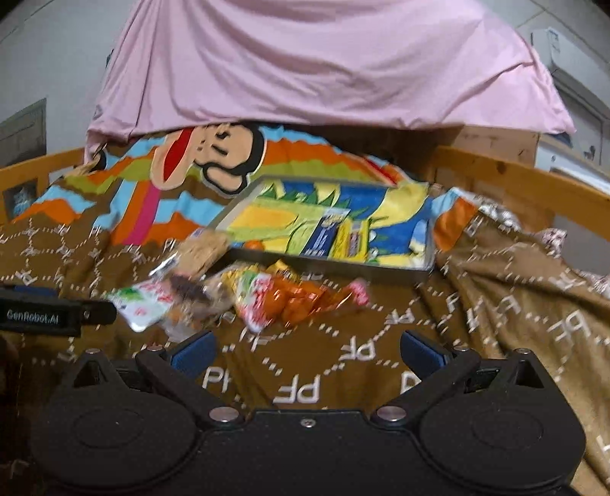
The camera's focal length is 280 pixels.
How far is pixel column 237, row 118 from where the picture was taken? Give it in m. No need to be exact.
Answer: 0.70m.
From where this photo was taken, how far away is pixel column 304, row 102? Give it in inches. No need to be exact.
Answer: 26in.
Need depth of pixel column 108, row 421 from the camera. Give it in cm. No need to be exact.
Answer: 4cm.
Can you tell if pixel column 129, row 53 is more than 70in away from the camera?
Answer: No.
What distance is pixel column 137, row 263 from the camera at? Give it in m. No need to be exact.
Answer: 0.37m.
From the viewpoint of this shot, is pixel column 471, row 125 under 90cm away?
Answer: Yes.
